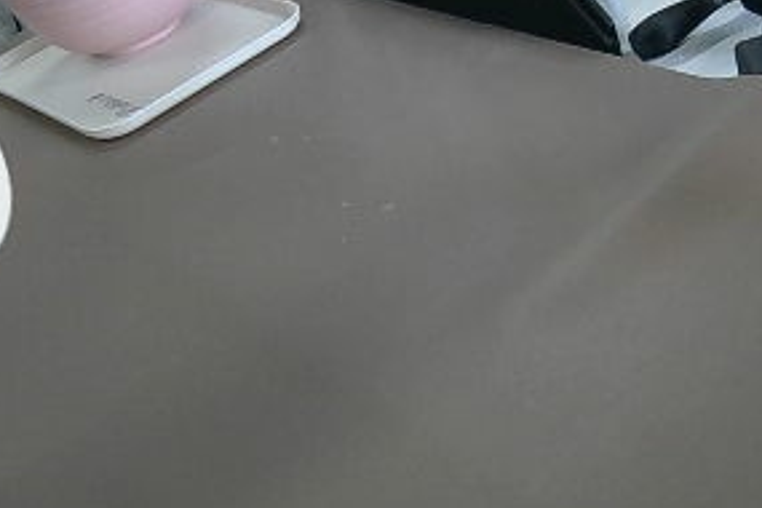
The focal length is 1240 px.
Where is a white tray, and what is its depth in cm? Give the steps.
Pixel: (105, 97)
Opposite edges: (24, 104), (299, 14)
Size in the image = √((299 − 24)² + (104 − 14)²) = 289 px
Real size ≈ 26.5 cm
Depth = focal length × real size ÷ size in the image = 1240 × 26.5 ÷ 289 = 113.7 cm
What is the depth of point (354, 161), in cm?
85.4
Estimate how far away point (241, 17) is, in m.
1.13
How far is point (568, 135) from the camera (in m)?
0.79
